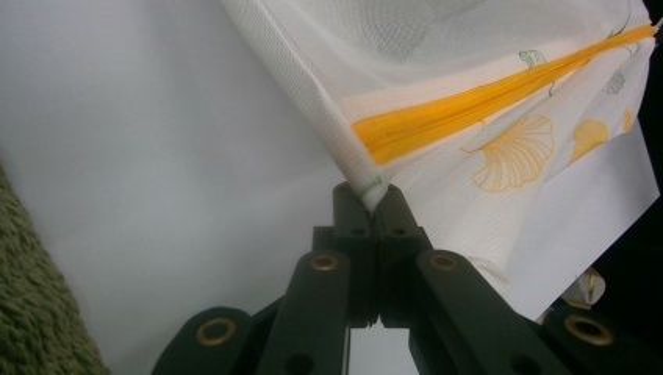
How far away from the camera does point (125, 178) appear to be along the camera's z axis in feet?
0.469

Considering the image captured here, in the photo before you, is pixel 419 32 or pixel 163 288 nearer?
pixel 163 288

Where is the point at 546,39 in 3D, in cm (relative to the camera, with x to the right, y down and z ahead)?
(14.5, -10.0, 22.7)

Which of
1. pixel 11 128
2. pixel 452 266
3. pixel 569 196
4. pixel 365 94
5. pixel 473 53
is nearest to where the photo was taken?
pixel 452 266

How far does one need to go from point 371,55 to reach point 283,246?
0.376ft

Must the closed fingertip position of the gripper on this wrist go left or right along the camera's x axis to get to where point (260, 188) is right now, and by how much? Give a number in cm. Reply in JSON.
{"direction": "left", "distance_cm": 4.6}

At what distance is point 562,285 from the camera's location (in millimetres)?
300

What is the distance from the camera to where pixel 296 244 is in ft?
0.587

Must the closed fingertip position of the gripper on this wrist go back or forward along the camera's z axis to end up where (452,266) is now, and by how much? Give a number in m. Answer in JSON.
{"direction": "back", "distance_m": 0.043}

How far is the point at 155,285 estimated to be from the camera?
147 mm

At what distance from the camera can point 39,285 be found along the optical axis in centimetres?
11.4

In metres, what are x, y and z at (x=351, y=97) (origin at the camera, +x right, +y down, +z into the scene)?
(0.009, -0.044, 0.167)

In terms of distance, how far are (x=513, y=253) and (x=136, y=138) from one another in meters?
0.268

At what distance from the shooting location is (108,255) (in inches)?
5.46

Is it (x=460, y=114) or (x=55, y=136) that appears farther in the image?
(x=460, y=114)

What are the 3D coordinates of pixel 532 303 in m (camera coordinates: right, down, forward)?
(0.164, 0.095, 0.276)

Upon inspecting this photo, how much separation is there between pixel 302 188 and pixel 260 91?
55 millimetres

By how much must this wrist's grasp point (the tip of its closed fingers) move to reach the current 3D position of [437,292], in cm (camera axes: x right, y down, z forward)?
(1.0, 1.2, -5.1)

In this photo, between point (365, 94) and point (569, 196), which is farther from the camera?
point (569, 196)

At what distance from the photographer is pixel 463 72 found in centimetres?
19.4

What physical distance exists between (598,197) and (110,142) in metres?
0.407

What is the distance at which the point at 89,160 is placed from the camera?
13.7cm

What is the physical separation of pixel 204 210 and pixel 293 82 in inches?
3.14

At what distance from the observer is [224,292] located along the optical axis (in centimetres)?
16.0

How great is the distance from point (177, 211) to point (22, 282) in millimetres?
57

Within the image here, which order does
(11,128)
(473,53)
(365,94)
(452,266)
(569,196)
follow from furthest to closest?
(569,196) > (473,53) > (365,94) > (11,128) > (452,266)

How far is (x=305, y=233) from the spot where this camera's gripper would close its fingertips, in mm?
74
